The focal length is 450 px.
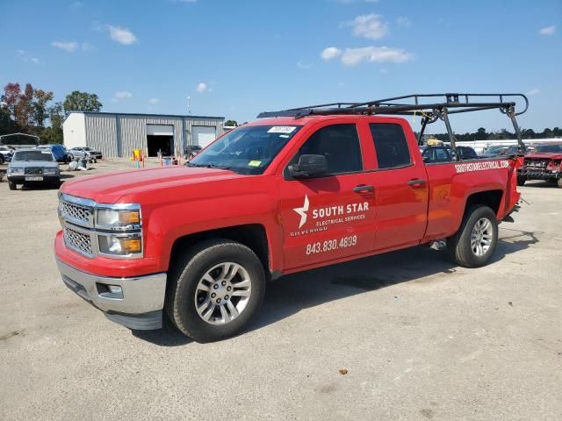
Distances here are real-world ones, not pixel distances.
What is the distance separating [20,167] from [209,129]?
42.4 m

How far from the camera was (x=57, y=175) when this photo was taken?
17.4 metres

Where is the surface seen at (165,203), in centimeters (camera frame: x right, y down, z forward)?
(-88, -5, 346)

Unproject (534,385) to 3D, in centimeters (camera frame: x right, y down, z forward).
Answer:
(173, 120, 309)

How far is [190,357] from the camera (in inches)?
141

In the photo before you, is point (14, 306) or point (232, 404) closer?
point (232, 404)

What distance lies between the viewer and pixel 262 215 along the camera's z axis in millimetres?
3893

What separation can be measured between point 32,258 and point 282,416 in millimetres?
5316

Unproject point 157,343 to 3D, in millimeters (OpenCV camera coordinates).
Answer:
(-1048, 1130, 3844)

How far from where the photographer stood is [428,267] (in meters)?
6.02

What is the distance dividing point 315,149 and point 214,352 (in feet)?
6.84

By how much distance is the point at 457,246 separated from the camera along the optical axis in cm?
580

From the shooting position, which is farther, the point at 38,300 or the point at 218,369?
the point at 38,300

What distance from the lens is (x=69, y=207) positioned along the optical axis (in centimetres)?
388

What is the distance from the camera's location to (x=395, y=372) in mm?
3297

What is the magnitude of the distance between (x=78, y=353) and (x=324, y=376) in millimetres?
1982

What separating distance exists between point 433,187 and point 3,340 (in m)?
4.55

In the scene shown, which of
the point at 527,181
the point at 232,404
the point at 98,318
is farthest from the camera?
the point at 527,181

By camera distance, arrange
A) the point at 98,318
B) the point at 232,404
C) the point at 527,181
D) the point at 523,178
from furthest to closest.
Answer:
the point at 527,181 → the point at 523,178 → the point at 98,318 → the point at 232,404

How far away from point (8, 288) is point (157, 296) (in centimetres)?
286

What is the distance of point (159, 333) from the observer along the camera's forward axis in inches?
159

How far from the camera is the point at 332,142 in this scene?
14.9 feet

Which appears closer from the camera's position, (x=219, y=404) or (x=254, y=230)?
(x=219, y=404)
